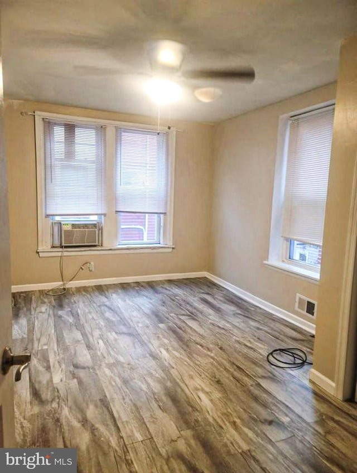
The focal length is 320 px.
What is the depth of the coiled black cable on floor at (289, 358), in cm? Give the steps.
Endpoints: (266, 360), (311, 361)
Physical span ≈ 37.9 cm
Span in pixels = √((311 - 266)² + (361 - 360)²) = 45 px
Distance from the camera = focal length × physical span / span in pixels = 320 × 37.9 / 45 = 269.5 cm
